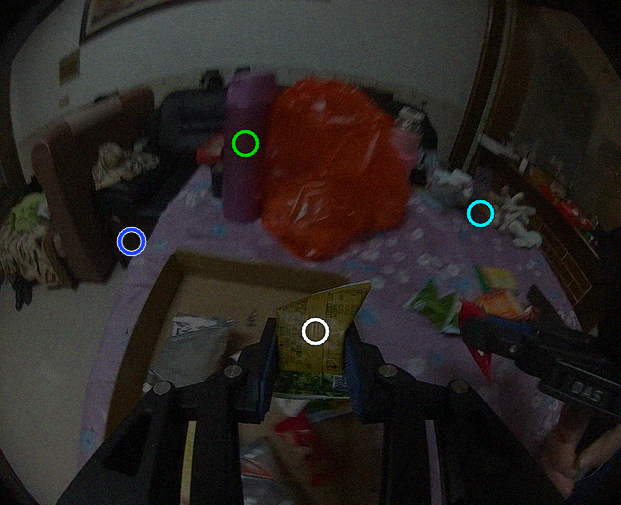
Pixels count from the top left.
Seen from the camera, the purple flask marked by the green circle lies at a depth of 29.4 cm.
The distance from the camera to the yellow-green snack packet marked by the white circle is 10.1 cm.
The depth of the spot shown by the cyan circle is 51.8 cm.
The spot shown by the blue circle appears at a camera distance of 101.3 cm.
